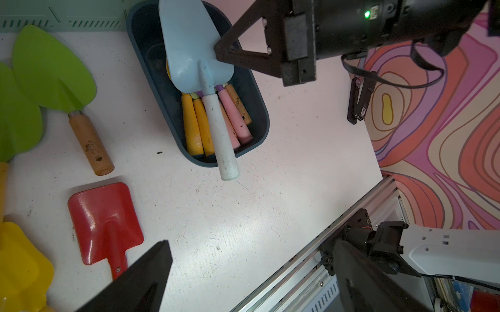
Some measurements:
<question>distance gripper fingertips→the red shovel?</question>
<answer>~24.6 cm.</answer>
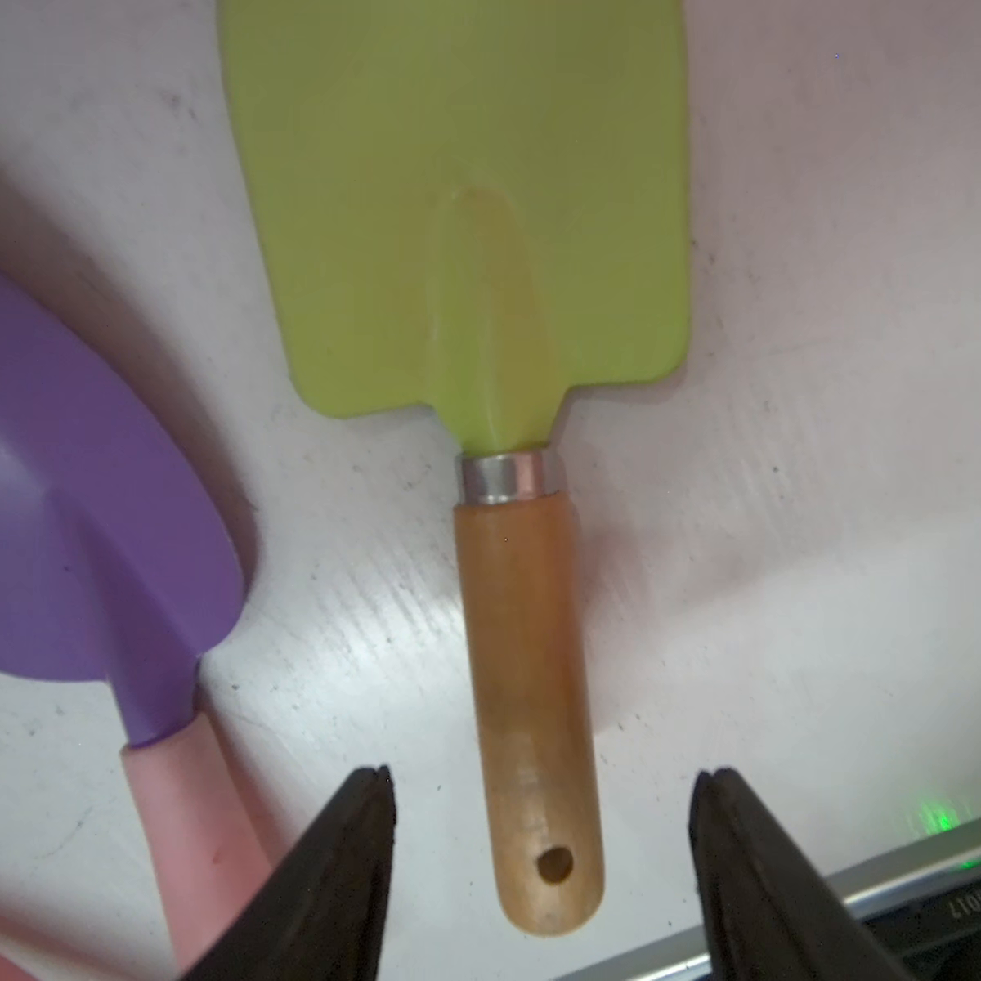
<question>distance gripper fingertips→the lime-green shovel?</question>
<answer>~10.5 cm.</answer>
